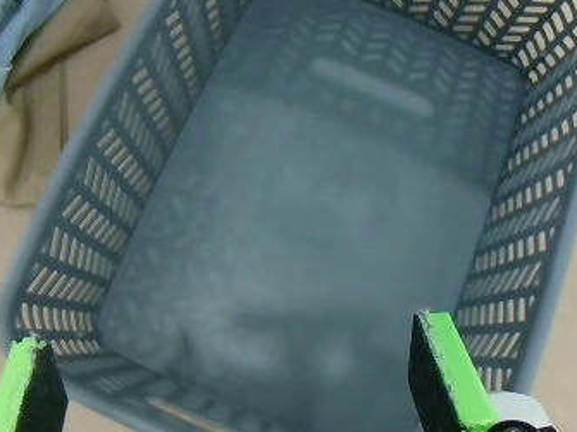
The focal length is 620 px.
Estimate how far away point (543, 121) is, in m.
0.376
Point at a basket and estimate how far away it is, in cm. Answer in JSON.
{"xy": [336, 138], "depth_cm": 40.7}
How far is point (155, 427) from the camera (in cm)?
24.8
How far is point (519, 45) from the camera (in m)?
0.416
